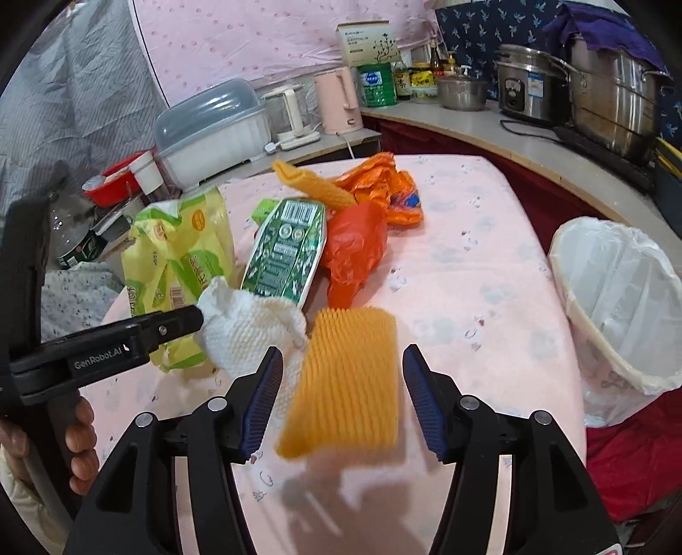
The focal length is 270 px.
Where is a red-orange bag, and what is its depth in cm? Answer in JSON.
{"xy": [354, 248], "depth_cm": 21.9}
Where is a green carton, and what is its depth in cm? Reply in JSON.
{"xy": [286, 252], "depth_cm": 22.4}
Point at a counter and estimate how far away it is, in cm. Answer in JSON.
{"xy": [512, 128], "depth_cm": 48.2}
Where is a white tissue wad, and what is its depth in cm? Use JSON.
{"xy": [252, 333], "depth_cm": 16.8}
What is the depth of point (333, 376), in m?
0.16
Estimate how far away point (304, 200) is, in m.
0.23
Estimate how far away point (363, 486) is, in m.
0.13
